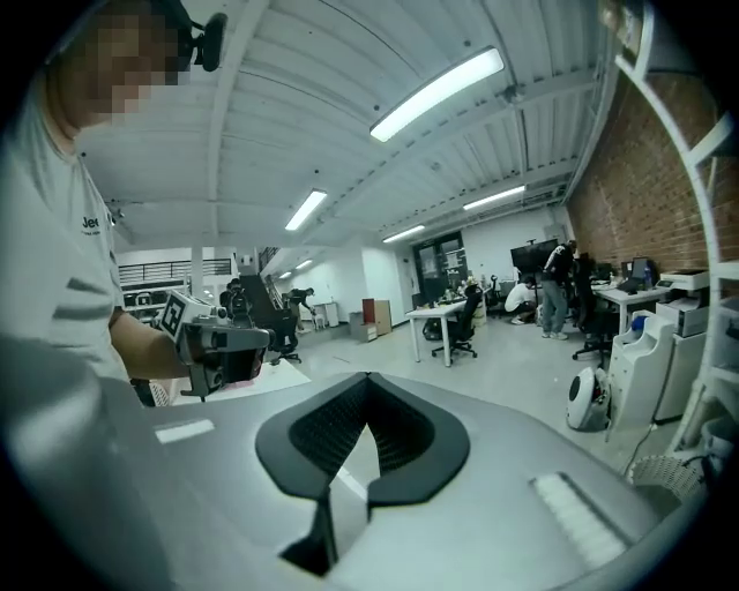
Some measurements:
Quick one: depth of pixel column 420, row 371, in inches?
I'd say 86.9in.

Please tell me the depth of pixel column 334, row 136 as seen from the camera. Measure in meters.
About 1.542m from the camera.

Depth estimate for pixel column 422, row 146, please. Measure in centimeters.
About 169.2cm from the camera.

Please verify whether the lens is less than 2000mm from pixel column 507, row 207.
nope

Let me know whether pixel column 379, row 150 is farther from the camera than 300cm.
nope

